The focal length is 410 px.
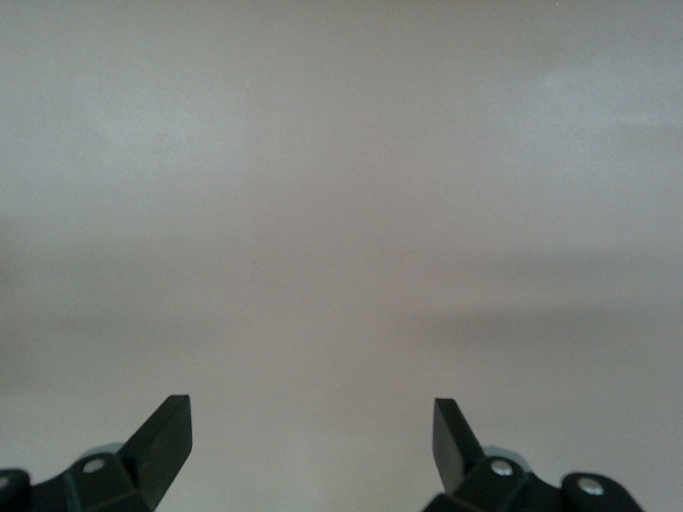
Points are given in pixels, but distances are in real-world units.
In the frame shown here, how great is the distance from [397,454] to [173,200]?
1.518 feet

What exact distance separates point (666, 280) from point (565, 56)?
0.31 m

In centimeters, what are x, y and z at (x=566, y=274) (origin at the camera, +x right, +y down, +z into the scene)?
(28.3, 2.2, 52.4)

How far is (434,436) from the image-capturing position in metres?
0.14

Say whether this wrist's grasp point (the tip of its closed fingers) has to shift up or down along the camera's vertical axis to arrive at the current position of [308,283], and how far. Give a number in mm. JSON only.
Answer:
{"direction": "up", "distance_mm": 27}

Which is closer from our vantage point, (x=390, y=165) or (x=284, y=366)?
(x=390, y=165)

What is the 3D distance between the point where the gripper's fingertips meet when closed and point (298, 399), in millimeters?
433

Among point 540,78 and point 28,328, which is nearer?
point 540,78

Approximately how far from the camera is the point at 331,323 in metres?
0.55

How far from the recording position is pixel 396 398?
566 mm

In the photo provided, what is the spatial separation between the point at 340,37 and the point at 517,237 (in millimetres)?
322

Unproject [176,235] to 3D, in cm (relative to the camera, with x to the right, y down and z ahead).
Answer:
(-21.6, -2.9, 53.1)

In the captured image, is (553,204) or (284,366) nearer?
(553,204)

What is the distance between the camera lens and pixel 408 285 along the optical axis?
0.53m

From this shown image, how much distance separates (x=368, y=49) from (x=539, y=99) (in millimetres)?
210

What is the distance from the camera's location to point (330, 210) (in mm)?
519

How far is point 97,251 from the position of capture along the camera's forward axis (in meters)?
0.54

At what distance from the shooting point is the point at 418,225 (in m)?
0.52

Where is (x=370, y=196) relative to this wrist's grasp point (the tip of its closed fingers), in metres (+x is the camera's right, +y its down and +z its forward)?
(0.044, -0.135, 0.350)

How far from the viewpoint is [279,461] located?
1.940 feet

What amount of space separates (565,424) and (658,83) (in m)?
0.45

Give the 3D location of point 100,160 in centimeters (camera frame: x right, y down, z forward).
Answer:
(-30.6, -12.2, 51.6)

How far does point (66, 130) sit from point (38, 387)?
1.186ft

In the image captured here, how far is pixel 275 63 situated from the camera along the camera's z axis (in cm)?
48.7

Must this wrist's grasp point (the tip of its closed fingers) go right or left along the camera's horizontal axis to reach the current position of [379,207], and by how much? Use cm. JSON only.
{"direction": "right", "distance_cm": 5.5}
